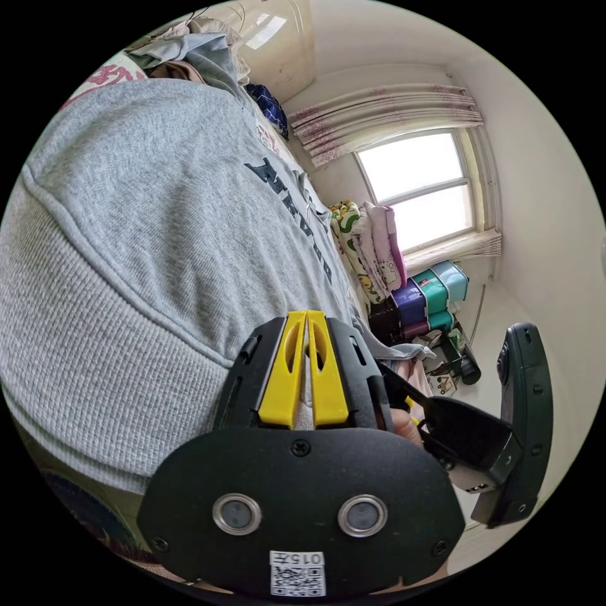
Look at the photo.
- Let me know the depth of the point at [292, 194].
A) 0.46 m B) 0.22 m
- A
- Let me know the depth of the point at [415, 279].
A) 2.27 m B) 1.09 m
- A
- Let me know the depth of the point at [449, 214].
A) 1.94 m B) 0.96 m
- A
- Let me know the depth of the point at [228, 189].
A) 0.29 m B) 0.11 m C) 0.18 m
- C
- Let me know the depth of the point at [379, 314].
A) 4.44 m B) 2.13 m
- B
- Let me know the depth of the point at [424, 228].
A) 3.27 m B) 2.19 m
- B
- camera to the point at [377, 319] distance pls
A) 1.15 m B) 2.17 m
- B
